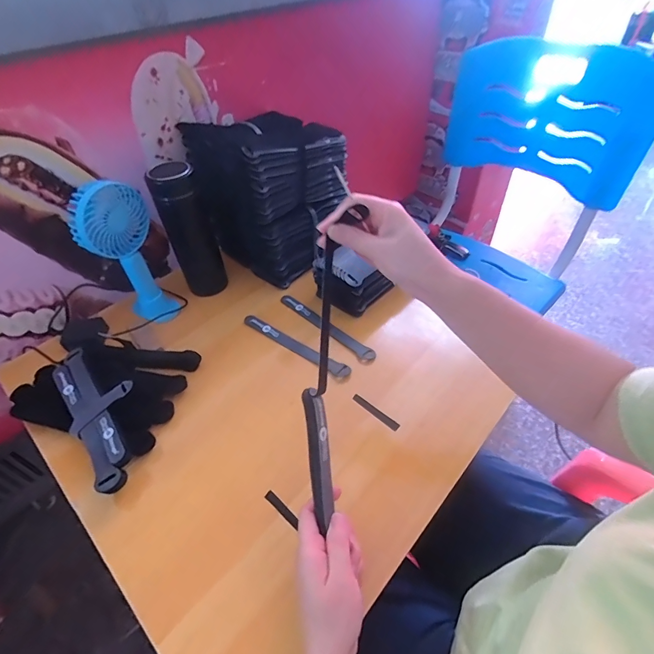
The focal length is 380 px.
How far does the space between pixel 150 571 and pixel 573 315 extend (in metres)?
1.532

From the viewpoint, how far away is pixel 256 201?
0.570m

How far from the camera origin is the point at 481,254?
0.869 metres

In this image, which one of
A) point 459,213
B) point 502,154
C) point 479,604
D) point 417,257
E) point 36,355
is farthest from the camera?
point 459,213

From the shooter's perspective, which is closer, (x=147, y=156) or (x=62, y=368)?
(x=62, y=368)

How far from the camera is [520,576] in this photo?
0.366 metres

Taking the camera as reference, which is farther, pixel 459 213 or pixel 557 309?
pixel 557 309

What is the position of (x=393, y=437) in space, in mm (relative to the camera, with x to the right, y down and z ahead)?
(100, 168, 573)

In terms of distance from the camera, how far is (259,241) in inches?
24.52

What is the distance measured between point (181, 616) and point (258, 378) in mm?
276

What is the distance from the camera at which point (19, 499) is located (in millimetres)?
806

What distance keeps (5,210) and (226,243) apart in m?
0.331

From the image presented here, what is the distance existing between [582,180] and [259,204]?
0.722m

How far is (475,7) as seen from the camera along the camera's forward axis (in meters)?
1.163

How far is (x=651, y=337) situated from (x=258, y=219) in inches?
65.79

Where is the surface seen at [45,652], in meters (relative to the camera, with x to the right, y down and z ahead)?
(-0.504, 0.583, 0.679)

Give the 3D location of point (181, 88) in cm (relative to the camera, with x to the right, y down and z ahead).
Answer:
(-24.2, -39.6, 63.2)

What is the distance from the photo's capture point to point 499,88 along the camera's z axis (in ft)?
2.896

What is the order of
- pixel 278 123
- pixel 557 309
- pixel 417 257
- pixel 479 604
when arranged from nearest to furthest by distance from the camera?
pixel 417 257
pixel 479 604
pixel 278 123
pixel 557 309

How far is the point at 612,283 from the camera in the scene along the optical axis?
178.3 centimetres

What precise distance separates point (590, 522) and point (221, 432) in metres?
0.470

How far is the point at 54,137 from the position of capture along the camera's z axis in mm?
541

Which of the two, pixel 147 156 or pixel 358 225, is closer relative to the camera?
pixel 358 225
